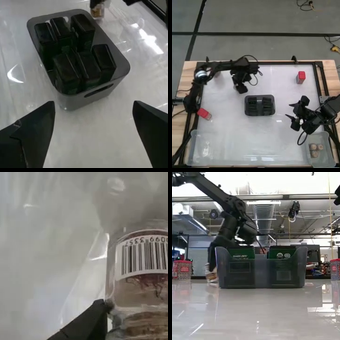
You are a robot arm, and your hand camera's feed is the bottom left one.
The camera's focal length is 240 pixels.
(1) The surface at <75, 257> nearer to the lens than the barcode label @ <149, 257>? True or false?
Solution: False.
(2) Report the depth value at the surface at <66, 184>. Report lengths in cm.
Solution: Around 11.2 cm.
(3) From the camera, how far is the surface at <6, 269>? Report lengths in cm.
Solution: Around 14.7 cm.
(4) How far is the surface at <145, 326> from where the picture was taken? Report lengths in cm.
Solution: Around 8.3 cm.
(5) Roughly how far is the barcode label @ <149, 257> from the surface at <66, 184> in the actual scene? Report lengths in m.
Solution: Around 0.049 m.
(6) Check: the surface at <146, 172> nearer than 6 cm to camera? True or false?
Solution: False.
